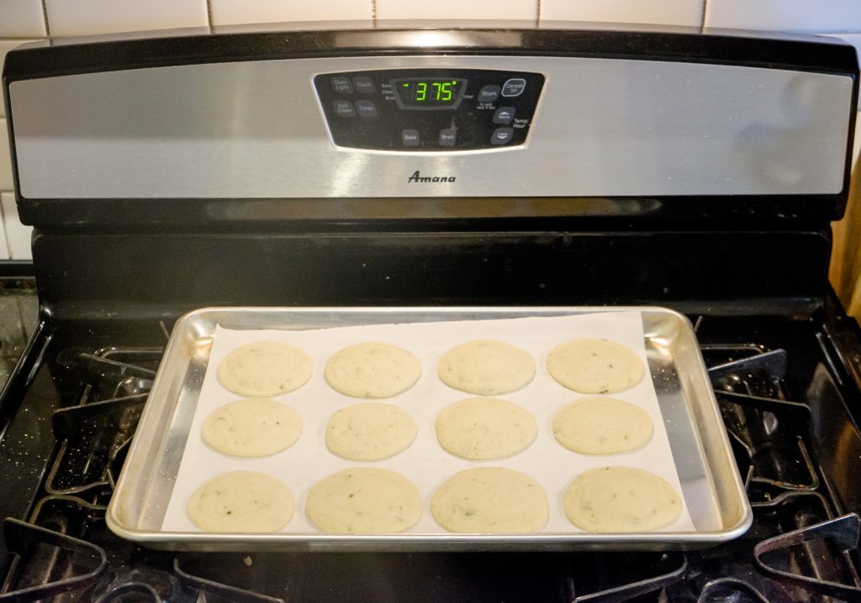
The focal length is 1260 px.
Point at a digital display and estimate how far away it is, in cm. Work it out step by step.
Position in the image: (430, 92)
Edges: (396, 92), (465, 89)
Span in pixels = √((465 - 396)² + (92 - 89)²) = 69 px
Real span ≈ 5.5 cm
Depth = focal length × real span / span in pixels = 1260 × 5.5 / 69 = 100.4 cm
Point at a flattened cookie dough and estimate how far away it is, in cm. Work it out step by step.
Position in the image: (490, 502)
Edges: (430, 501), (546, 502)
Span in pixels = √((546 - 430)² + (502 - 501)²) = 116 px
Real span ≈ 8.8 cm
Depth = focal length × real span / span in pixels = 1260 × 8.8 / 116 = 95.6 cm
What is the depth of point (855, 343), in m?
1.10
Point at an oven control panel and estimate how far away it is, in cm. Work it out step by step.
Position in the image: (429, 108)
Edges: (322, 108), (536, 107)
Span in pixels = √((536 - 322)² + (108 - 107)²) = 214 px
Real span ≈ 17.2 cm
Depth = focal length × real span / span in pixels = 1260 × 17.2 / 214 = 101.3 cm
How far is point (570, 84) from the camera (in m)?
1.00
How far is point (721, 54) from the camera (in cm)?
99.8
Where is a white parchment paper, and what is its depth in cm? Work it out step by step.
Position in the image: (425, 411)
Edges: (192, 432), (657, 398)
Span in pixels = √((657 - 192)² + (432 - 398)²) = 466 px
Real span ≈ 38.7 cm
Depth = focal length × real span / span in pixels = 1260 × 38.7 / 466 = 104.6 cm
